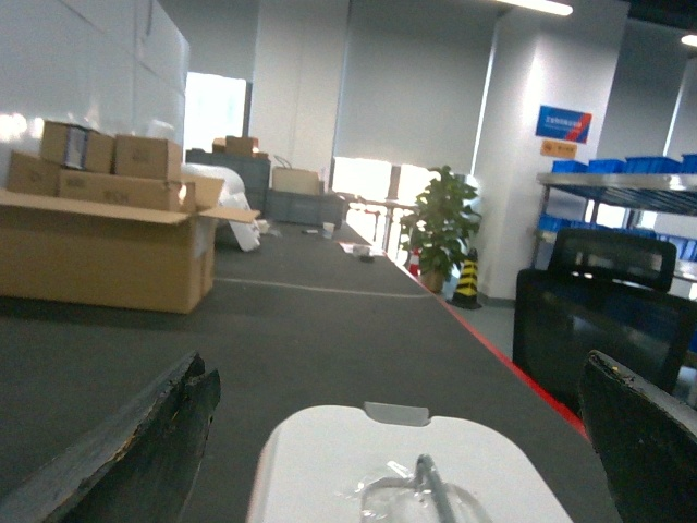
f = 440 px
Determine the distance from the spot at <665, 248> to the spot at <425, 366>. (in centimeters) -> 84.8 cm
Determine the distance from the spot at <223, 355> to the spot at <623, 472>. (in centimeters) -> 87.7 cm
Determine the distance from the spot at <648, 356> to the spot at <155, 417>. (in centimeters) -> 151.2 cm
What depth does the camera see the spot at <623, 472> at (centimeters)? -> 8.4 cm
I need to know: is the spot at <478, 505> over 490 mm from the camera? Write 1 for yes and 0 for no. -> 0
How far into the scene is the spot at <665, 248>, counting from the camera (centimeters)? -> 126.3 cm
